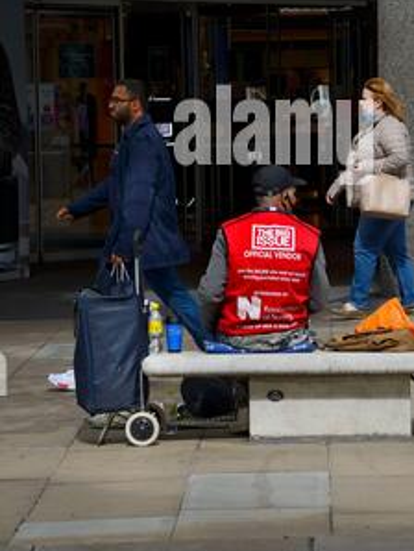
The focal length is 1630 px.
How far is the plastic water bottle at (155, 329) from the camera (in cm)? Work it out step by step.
Endpoints: (154, 300), (155, 353)
Actual size ~ 31.6 cm
Size in pixels = sqrt((155 - 154)**2 + (353 - 300)**2) = 53 px
Depth = focal length * actual size / size in pixels = 1630 * 31.6 / 53 = 971.8 cm
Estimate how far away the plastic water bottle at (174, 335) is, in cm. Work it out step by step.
Endpoints: (172, 318), (172, 352)
Actual size ~ 20.3 cm
Size in pixels = 352 - 318 = 34 px
Depth = focal length * actual size / size in pixels = 1630 * 20.3 / 34 = 973.2 cm
